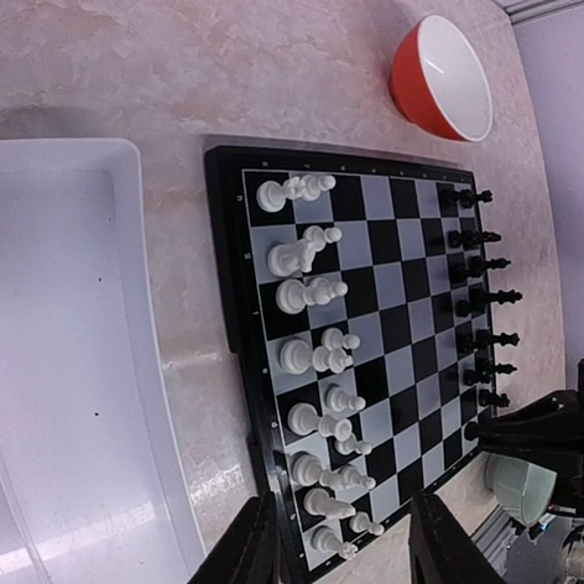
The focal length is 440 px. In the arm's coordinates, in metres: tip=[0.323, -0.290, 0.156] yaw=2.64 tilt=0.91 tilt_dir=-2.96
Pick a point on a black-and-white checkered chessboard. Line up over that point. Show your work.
Black-and-white checkered chessboard: pixel (392, 256)
Where the gripper would land: (150, 425)
Offset right in the picture ≈ 0.180 m
Offset up in the picture ≈ 0.094 m
Picture right, in the arm's axes = (cos(yaw), sin(yaw)) = (cos(2.64), sin(2.64)) = (-0.877, 0.481)
Picture up, in the arm's axes = (-sin(yaw), cos(yaw)) = (-0.481, -0.877)
Move = offset right * picture right + offset up * picture up = 0.180 * (-0.877, 0.481) + 0.094 * (-0.481, -0.877) = (-0.203, 0.004) m
Goal = tip + move = (0.323, -0.290) + (-0.203, 0.004) = (0.120, -0.286) m
Length of the move = sqrt((-0.203)^2 + 0.004^2) = 0.203 m
Lined up already (within 0.02 m)? 0.203 >= 0.02, so no
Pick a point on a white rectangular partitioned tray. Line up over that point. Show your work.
White rectangular partitioned tray: pixel (73, 504)
Where the gripper would land: (150, 425)
Offset right in the picture ≈ -0.039 m
Offset up in the picture ≈ -0.041 m
Picture right, in the arm's axes = (cos(yaw), sin(yaw)) = (cos(2.64), sin(2.64)) = (-0.877, 0.481)
Picture up, in the arm's axes = (-sin(yaw), cos(yaw)) = (-0.481, -0.877)
Move = offset right * picture right + offset up * picture up = -0.039 * (-0.877, 0.481) + (-0.041) * (-0.481, -0.877) = (0.054, 0.017) m
Goal = tip + move = (0.323, -0.290) + (0.054, 0.017) = (0.377, -0.273) m
Length of the move = sqrt(0.054^2 + 0.017^2) = 0.057 m
Lined up already (within 0.02 m)? 0.057 >= 0.02, so no
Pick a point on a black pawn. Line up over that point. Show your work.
Black pawn: pixel (489, 399)
Where the gripper would land: (150, 425)
Offset right in the picture ≈ 0.320 m
Offset up in the picture ≈ -0.031 m (measured in the arm's xy plane; from this camera angle, the point appears above the landing spot)
Picture right, in the arm's axes = (cos(yaw), sin(yaw)) = (cos(2.64), sin(2.64)) = (-0.877, 0.481)
Picture up, in the arm's axes = (-sin(yaw), cos(yaw)) = (-0.481, -0.877)
Move = offset right * picture right + offset up * picture up = 0.320 * (-0.877, 0.481) + (-0.031) * (-0.481, -0.877) = (-0.266, 0.181) m
Goal = tip + move = (0.323, -0.290) + (-0.266, 0.181) = (0.057, -0.109) m
Length of the move = sqrt((-0.266)^2 + 0.181^2) = 0.322 m
Lined up already (within 0.02 m)? 0.322 >= 0.02, so no
